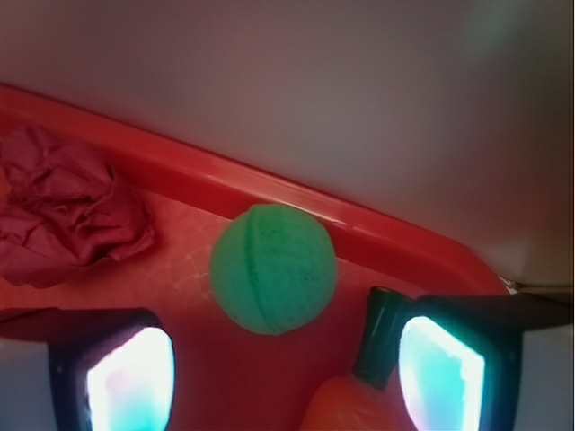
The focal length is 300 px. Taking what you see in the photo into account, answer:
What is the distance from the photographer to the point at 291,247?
0.085m

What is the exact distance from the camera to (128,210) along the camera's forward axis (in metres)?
0.099

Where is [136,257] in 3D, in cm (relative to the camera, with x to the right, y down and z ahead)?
(-5.5, 1.5, 11.8)

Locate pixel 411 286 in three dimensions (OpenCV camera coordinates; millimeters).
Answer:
(59, 28, 124)

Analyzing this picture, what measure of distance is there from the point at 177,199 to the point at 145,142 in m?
0.026

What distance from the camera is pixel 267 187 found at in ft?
0.374

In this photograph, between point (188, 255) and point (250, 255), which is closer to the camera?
point (250, 255)

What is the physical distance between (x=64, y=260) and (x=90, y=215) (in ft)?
0.052

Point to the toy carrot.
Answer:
[359, 395]

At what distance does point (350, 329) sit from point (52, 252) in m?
0.109

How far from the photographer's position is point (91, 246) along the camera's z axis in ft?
0.307

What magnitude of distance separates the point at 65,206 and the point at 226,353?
0.077m

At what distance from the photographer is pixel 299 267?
0.084 m

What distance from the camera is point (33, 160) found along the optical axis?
0.284 ft

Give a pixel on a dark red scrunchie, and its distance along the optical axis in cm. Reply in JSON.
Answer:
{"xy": [63, 211], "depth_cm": 9.2}

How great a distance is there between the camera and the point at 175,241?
12.0 centimetres

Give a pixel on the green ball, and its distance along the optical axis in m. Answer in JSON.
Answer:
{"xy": [274, 268], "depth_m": 0.083}

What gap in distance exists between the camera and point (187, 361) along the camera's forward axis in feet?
0.365

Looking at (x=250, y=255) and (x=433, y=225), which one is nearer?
(x=250, y=255)
